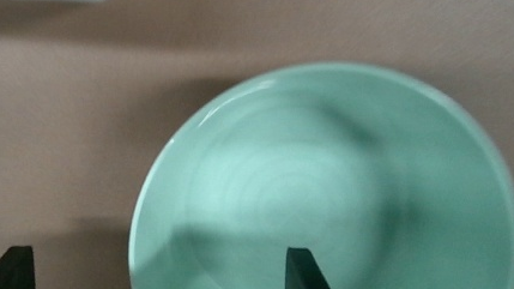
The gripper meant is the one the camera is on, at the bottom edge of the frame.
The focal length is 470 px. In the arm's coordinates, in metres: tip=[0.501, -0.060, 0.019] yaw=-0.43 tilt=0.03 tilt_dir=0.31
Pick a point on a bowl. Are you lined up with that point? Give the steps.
Bowl: pixel (328, 208)
Where the gripper would land: (159, 279)
Offset right in the image ≈ 0.068 m
Offset up in the image ≈ 0.017 m
Image right, in the arm's axes = (cos(yaw), sin(yaw)) = (cos(-0.43), sin(-0.43)) = (0.909, -0.417)
Image up, in the arm's axes = (-sin(yaw), cos(yaw)) = (0.417, 0.909)
Move = offset right × image right + offset up × image up = 0.068 × (0.909, -0.417) + 0.017 × (0.417, 0.909) = (0.069, -0.013) m
Target = tip + move = (0.501, -0.060) + (0.069, -0.013) = (0.570, -0.073) m
Length of the move = √(0.069² + (-0.013)²) = 0.070 m
Lined up (within 0.02 m)? 0.070 ≥ 0.02, so no
